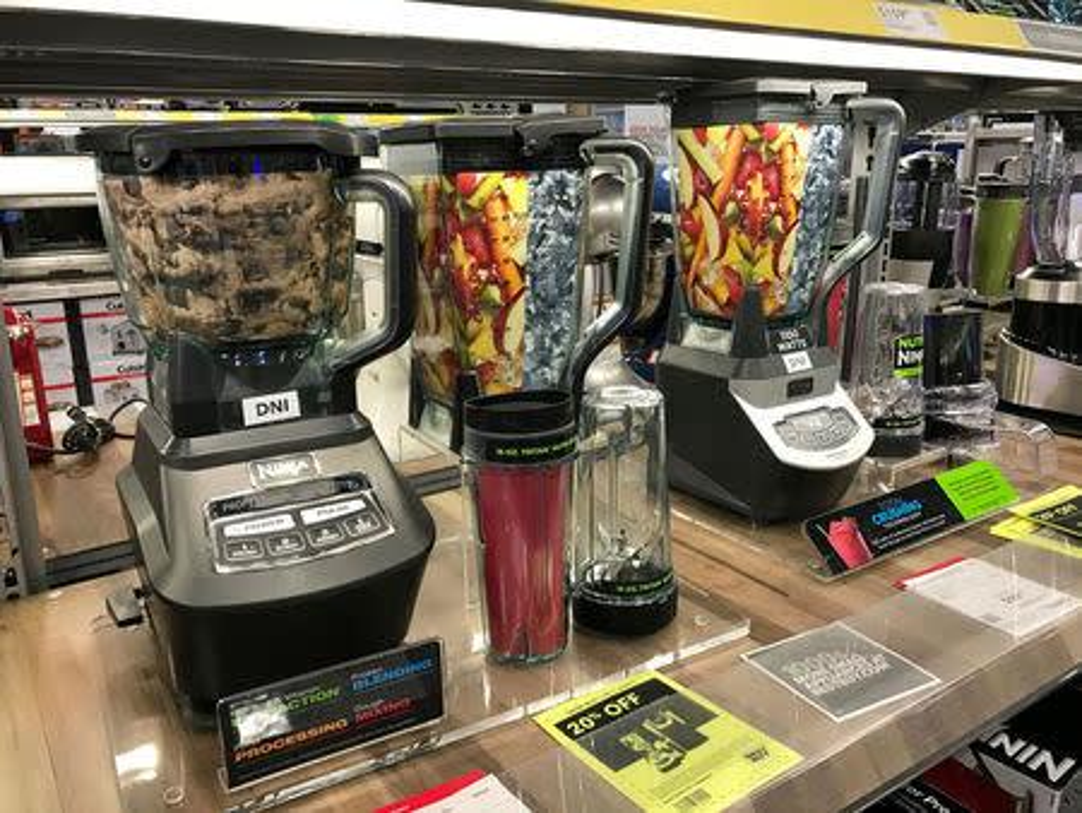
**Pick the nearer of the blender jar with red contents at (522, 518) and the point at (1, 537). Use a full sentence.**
When the blender jar with red contents at (522, 518) and the point at (1, 537) are compared by distance to the camera, the closer is the blender jar with red contents at (522, 518).

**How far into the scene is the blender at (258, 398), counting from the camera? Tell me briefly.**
From the lens, the blender at (258, 398) is about 0.943m away.

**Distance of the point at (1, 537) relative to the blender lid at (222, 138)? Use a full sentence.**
A string stretched from the blender lid at (222, 138) to the point at (1, 537) would measure 0.434m.

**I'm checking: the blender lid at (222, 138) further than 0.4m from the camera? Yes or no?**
yes

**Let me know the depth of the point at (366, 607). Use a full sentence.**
From where the picture was taken, the point at (366, 607) is about 0.906m away.

